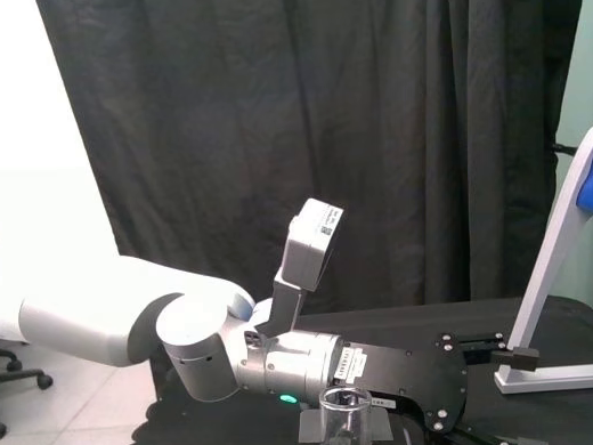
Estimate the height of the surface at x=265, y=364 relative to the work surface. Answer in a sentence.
Its height is 0.133m.
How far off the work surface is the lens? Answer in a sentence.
It's 0.310m up.
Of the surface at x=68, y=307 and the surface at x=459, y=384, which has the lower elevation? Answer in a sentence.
The surface at x=459, y=384 is lower.
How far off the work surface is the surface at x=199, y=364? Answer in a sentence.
Its height is 0.132m.
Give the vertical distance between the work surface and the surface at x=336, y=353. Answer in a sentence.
Its height is 0.135m.
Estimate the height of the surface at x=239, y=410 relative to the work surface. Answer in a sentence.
Its height is 0.000m.
